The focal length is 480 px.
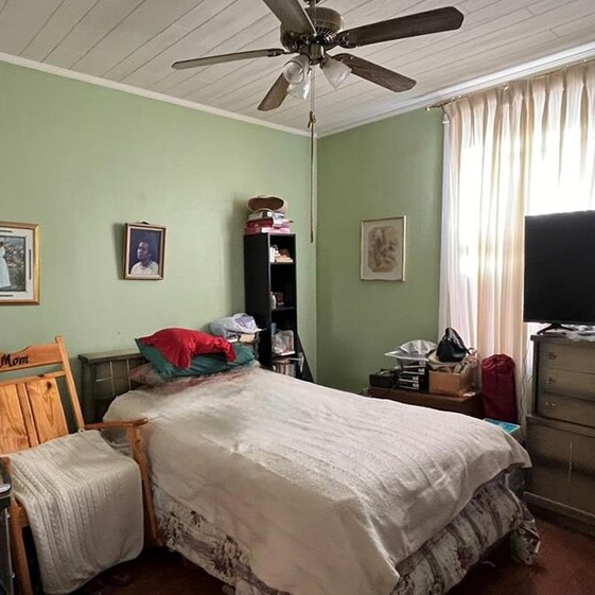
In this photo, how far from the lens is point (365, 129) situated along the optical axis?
409cm

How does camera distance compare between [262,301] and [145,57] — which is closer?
[145,57]

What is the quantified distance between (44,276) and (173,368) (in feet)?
3.20

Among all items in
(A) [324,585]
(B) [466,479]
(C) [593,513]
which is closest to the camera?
(A) [324,585]

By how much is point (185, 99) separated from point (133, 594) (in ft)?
10.3

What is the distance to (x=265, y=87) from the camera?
3.32m

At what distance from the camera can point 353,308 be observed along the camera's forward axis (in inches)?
167

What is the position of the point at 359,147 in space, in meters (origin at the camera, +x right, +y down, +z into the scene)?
(0.53, -1.28, 4.15)

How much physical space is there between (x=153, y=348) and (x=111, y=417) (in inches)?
19.2

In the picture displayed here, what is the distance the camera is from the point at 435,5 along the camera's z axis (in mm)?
2313

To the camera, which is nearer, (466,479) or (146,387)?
(466,479)

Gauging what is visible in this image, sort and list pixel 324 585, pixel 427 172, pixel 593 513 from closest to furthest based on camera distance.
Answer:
pixel 324 585 < pixel 593 513 < pixel 427 172

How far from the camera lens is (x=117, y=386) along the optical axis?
308 centimetres

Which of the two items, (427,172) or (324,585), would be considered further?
(427,172)

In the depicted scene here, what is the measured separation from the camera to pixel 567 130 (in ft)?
9.62

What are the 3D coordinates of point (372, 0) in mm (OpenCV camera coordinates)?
(344, -1361, 2242)

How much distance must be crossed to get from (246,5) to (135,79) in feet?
3.96

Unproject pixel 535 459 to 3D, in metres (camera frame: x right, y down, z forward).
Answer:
(1.39, 0.95, 2.80)

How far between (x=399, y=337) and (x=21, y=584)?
2.92 metres

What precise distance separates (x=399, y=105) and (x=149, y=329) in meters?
2.54

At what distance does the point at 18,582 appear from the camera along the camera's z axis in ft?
6.45

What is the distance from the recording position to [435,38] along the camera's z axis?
2.64 m

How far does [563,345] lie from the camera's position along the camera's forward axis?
8.84ft
